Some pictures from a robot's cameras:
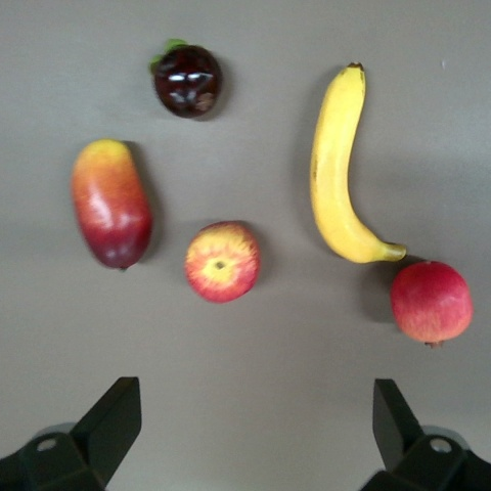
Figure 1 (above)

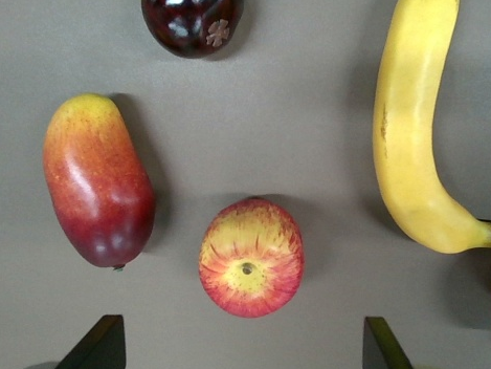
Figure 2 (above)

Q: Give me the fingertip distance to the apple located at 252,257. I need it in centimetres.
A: The gap is 8.6 cm.
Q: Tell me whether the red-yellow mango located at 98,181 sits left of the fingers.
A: Yes.
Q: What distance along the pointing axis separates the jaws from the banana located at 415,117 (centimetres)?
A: 8.6 cm along the approach axis.
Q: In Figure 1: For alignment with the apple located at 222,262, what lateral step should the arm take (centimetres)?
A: That's 4.3 cm to the left.
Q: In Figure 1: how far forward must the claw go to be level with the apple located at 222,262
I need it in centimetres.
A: Estimated 19.3 cm.
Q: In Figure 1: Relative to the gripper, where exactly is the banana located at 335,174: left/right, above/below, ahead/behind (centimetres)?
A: It needs 5.9 cm to the right, 11.3 cm up and 20.4 cm forward.
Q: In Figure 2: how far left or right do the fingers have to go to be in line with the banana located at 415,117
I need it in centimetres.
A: My estimate is 9.7 cm to the right.
